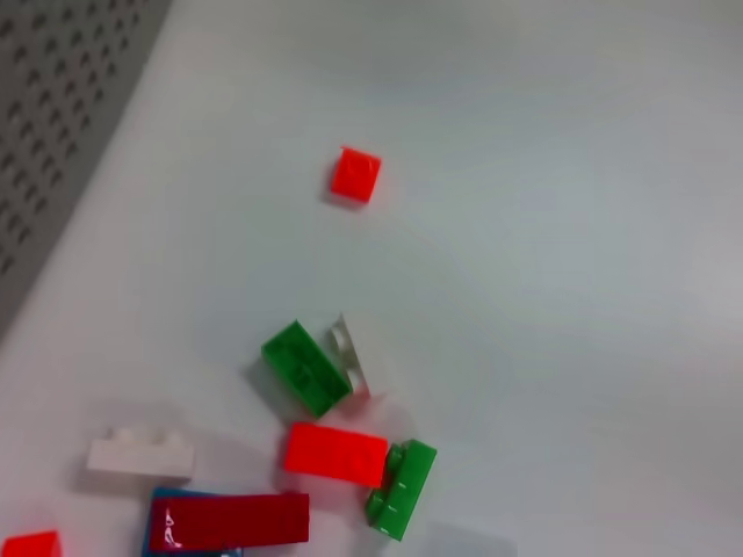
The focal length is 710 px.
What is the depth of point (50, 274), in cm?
24.8
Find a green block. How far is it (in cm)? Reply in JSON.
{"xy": [401, 486], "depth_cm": 23.3}
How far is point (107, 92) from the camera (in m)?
0.233
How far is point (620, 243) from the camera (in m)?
0.285
